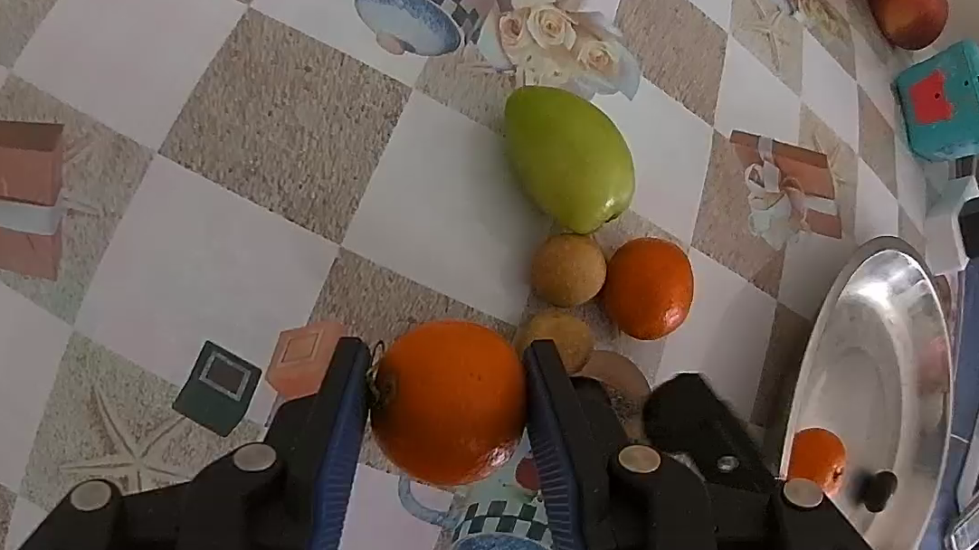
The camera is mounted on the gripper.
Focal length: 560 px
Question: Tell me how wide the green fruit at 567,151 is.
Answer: 3.7 cm

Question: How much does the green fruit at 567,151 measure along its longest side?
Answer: 5.1 cm

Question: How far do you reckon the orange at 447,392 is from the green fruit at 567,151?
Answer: 9.5 cm

